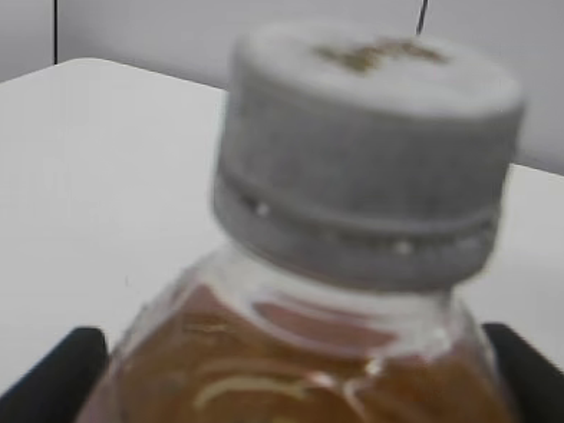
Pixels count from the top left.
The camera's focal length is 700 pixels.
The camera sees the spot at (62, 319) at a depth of thirty-five centimetres.
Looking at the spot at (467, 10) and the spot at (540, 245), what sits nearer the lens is the spot at (540, 245).
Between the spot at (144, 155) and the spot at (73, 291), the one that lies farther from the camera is the spot at (144, 155).
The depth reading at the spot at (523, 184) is fifty-six centimetres.
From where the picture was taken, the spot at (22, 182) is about forty-six centimetres away.
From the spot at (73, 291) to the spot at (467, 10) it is thirty-nine centimetres.
